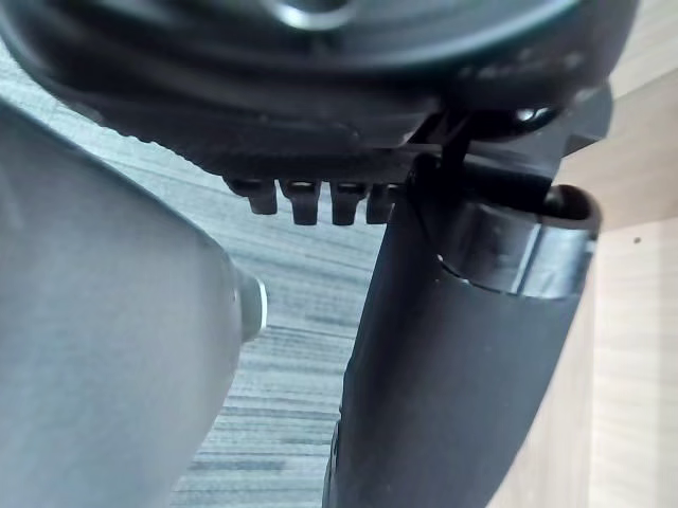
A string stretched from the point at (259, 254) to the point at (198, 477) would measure 316 mm.
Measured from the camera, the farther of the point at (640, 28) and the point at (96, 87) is the point at (640, 28).
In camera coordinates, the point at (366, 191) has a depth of 116 mm.
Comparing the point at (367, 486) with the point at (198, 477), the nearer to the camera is the point at (367, 486).
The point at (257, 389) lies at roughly 466 mm from the camera.
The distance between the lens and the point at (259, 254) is 486 mm.
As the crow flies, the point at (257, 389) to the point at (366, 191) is 429 mm.
